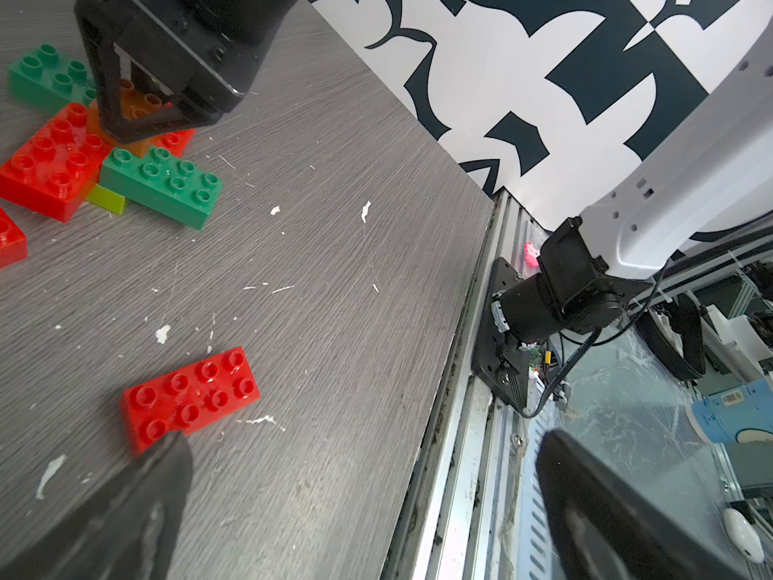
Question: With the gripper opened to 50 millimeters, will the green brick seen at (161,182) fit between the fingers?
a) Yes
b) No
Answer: a)

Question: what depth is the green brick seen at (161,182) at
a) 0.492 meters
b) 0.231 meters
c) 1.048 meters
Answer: b)

